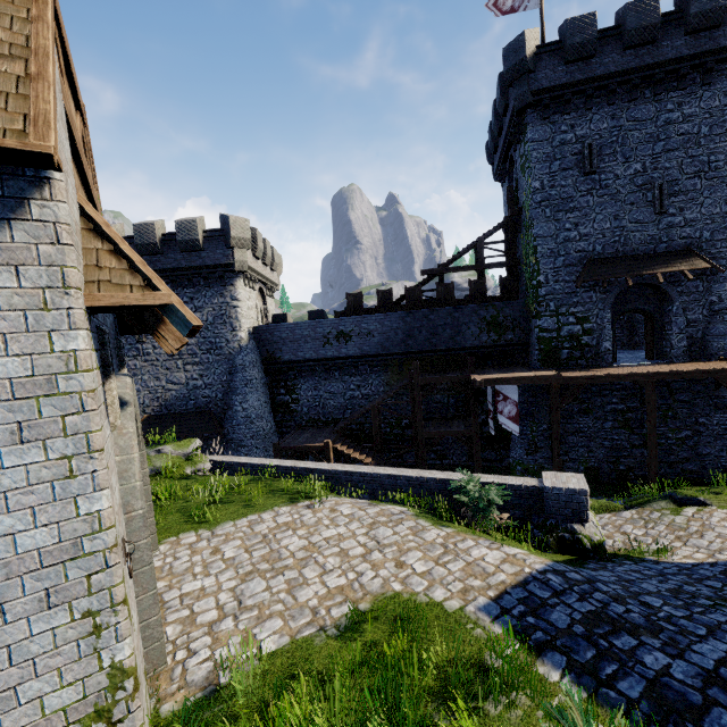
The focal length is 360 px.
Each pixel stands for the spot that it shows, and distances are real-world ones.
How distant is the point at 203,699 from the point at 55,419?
11.4 ft

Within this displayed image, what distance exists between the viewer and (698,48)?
664 inches

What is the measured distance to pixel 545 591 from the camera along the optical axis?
19.0 ft

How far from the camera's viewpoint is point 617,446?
18.8m

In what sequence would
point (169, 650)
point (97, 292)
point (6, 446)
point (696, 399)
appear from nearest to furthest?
point (6, 446), point (97, 292), point (169, 650), point (696, 399)

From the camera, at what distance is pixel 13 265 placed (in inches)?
119

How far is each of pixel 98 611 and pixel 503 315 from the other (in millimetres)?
22544

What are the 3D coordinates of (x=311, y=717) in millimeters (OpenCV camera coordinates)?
(-550, 3764, 3867)

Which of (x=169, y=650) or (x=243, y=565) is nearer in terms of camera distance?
(x=169, y=650)

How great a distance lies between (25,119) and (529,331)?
2286 centimetres

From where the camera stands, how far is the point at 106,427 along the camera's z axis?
3809 millimetres

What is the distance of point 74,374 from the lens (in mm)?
3248

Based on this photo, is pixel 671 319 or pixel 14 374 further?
pixel 671 319

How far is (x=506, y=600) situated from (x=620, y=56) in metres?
24.3

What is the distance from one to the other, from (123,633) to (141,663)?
994 mm

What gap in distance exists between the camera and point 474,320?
2259 cm

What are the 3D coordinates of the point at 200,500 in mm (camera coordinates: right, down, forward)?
(-4656, 3910, 10383)

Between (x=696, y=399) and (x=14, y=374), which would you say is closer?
(x=14, y=374)

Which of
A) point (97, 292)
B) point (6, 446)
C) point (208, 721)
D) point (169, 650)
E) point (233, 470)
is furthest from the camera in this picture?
point (233, 470)

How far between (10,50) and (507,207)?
89.9ft

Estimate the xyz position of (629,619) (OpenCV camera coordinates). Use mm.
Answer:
(3873, 3724, 5285)

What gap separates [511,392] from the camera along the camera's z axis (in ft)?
60.0

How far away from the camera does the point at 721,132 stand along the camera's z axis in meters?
17.3
